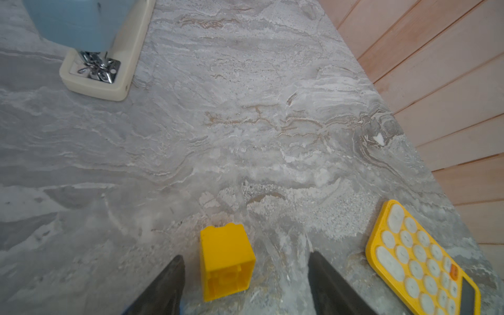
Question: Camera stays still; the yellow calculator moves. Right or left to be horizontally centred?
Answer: Left.

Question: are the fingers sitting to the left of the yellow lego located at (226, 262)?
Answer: No.

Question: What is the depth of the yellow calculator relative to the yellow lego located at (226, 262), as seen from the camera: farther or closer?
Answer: Farther.

